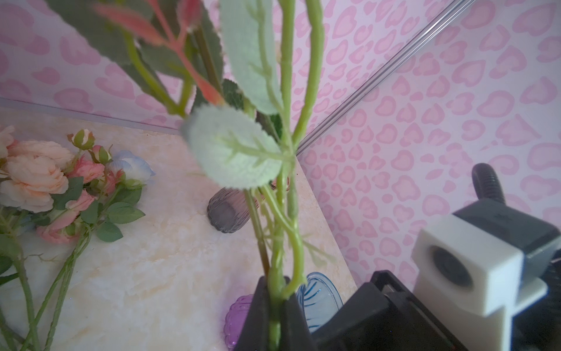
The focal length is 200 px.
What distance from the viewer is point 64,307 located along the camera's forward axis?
0.273 m

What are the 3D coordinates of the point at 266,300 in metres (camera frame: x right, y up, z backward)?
(-0.002, -0.046, -0.076)

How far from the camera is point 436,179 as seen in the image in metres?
0.650

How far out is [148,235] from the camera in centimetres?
38.4

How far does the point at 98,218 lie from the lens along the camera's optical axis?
33.0 centimetres

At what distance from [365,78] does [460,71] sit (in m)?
0.271

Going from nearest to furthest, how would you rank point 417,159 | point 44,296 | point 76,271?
point 44,296, point 76,271, point 417,159

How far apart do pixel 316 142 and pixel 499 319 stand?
0.881 meters

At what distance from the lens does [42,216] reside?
0.895 feet

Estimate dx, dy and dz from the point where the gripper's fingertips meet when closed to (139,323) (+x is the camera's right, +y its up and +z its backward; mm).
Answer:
(-213, -170, -220)

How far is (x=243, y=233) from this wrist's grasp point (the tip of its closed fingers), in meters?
0.452

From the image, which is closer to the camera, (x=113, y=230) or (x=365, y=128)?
(x=113, y=230)

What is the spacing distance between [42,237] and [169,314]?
22.2 cm

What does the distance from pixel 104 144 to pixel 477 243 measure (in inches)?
22.07

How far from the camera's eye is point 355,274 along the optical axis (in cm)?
82.1

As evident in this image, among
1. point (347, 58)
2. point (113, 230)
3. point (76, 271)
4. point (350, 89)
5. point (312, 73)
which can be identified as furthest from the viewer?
point (350, 89)

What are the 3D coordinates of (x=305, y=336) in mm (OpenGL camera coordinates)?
(10, -46, -61)

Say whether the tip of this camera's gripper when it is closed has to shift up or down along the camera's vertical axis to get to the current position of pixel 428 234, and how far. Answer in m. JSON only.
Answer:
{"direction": "up", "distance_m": 0.022}

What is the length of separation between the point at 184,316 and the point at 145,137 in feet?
1.260

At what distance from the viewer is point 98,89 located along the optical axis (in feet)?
1.348

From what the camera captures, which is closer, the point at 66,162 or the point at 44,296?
the point at 44,296

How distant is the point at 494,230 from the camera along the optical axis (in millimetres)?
87

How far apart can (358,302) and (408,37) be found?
32.53 inches

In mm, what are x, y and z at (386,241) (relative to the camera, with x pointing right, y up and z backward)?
(432, -237, -748)

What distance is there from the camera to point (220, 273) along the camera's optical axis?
1.437 feet

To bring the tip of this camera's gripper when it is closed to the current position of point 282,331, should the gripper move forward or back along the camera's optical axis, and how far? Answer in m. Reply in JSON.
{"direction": "back", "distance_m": 0.029}

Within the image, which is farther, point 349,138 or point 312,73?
point 349,138
